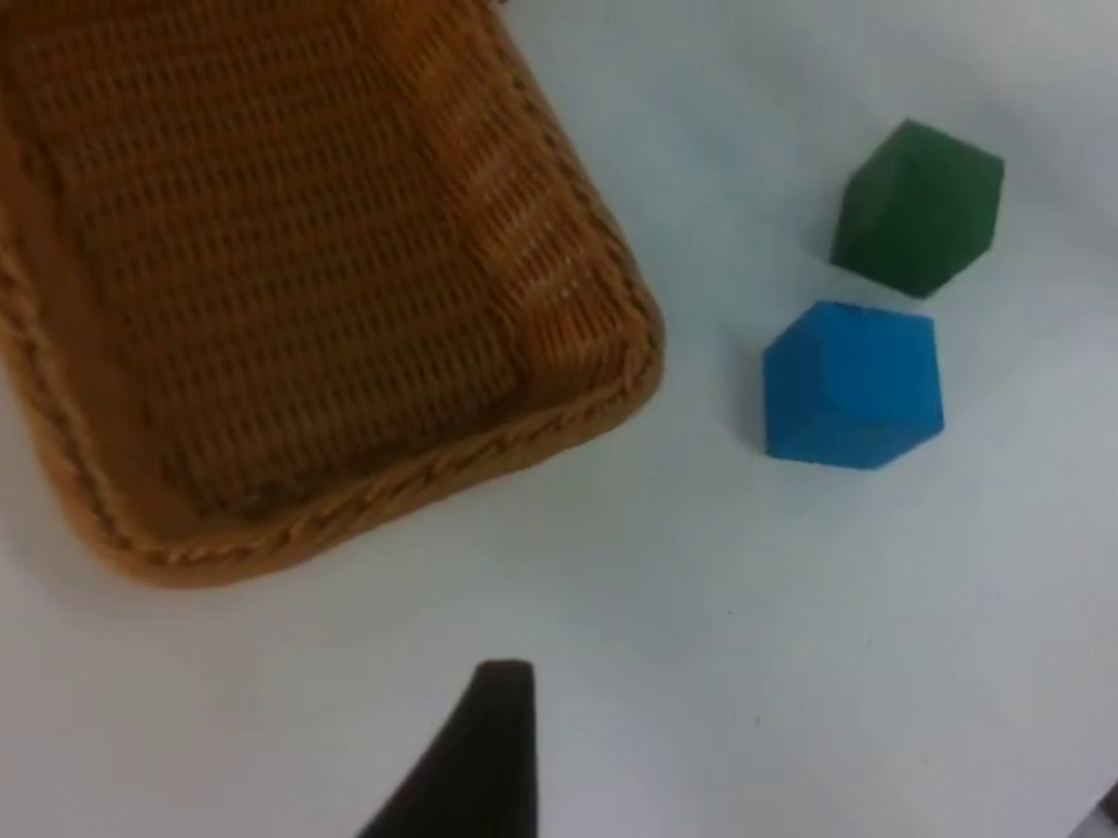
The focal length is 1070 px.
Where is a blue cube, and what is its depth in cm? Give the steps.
Position in the image: (853, 386)
Endpoints: (762, 385), (938, 385)
Apparent size = 938 - 762 = 176 px
Actual size ~ 6.9 cm
Depth = focal length * actual size / apparent size = 1070 * 6.9 / 176 = 41.9 cm
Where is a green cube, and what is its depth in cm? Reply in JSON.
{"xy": [917, 205], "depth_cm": 44.3}
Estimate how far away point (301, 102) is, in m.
0.425
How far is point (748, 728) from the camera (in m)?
0.393
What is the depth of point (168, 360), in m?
0.373
